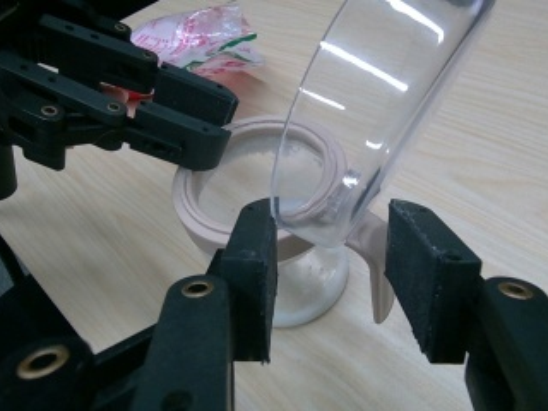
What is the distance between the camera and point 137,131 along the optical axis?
173mm

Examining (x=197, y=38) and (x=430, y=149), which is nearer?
(x=430, y=149)

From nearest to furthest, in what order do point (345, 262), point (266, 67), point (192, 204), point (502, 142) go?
1. point (192, 204)
2. point (345, 262)
3. point (502, 142)
4. point (266, 67)

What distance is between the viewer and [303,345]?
8.17 inches

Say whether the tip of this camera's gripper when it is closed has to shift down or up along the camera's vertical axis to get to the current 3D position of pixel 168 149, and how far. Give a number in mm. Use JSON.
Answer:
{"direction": "up", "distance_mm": 32}

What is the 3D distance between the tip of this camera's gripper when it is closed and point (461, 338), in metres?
0.049

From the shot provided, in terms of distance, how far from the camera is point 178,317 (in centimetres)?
6.2

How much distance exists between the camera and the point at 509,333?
54 mm

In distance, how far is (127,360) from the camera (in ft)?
0.208

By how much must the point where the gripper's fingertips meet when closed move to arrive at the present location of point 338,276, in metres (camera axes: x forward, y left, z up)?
(0.113, -0.022, -0.037)

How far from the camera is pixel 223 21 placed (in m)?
0.345

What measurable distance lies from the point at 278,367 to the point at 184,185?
4.33 inches

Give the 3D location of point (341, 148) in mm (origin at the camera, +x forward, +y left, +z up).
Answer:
(82, -15, 13)

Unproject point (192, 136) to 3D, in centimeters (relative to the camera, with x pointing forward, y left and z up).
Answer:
(17.1, 3.6, 3.1)

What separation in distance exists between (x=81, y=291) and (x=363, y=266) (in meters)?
0.187

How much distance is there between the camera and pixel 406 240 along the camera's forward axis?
85 mm

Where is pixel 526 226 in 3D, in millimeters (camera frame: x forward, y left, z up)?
(227, -163, -14)

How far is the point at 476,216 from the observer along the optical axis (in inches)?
9.40

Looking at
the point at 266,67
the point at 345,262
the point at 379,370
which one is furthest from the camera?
the point at 266,67

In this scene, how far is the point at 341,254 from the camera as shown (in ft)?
0.753

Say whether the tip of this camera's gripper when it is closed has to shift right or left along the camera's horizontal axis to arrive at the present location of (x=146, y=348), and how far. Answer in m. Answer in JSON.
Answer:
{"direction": "left", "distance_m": 0.038}

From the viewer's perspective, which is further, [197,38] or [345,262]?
[197,38]

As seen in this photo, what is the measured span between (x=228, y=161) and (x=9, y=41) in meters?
0.109

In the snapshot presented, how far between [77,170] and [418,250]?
1.085 feet

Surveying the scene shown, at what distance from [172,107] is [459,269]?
16.8cm

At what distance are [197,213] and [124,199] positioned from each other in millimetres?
163

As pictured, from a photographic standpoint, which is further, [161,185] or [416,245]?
[161,185]
